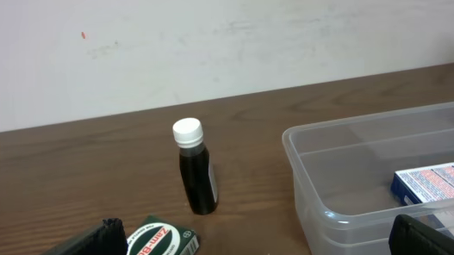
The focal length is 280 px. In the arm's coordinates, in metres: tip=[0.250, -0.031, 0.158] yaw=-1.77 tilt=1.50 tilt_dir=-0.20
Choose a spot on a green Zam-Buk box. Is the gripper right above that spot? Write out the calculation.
Green Zam-Buk box: pixel (164, 245)
Spot straight below the gripper: below the image
Gap right in the image ≈ -0.097 m
Gap up in the image ≈ 0.119 m
Image right, in the arm's axes = (cos(yaw), sin(yaw)) = (cos(-1.77), sin(-1.77)) = (-0.198, -0.980)
Image up, in the arm's axes = (-sin(yaw), cos(yaw)) = (0.980, -0.198)
Move = gap right * image right + gap up * image up = -0.097 * (-0.198, -0.980) + 0.119 * (0.980, -0.198) = (0.136, 0.071) m
Goal = tip + move = (0.250, -0.031) + (0.136, 0.071) = (0.386, 0.040) m
Distance to move = sqrt(0.136^2 + 0.071^2) = 0.153 m
Lined up (within 0.02 m)? 0.153 >= 0.02, so no
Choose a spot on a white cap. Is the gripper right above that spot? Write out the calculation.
White cap: pixel (186, 127)
Spot straight below the gripper: below the image
Gap right in the image ≈ -0.072 m
Gap up in the image ≈ 0.195 m
Image right, in the arm's axes = (cos(yaw), sin(yaw)) = (cos(-1.77), sin(-1.77)) = (-0.198, -0.980)
Image up, in the arm's axes = (-sin(yaw), cos(yaw)) = (0.980, -0.198)
Move = gap right * image right + gap up * image up = -0.072 * (-0.198, -0.980) + 0.195 * (0.980, -0.198) = (0.205, 0.032) m
Goal = tip + move = (0.250, -0.031) + (0.205, 0.032) = (0.455, 0.001) m
Distance to move = sqrt(0.205^2 + 0.032^2) = 0.207 m
Lined up (within 0.02 m)? 0.207 >= 0.02, so no
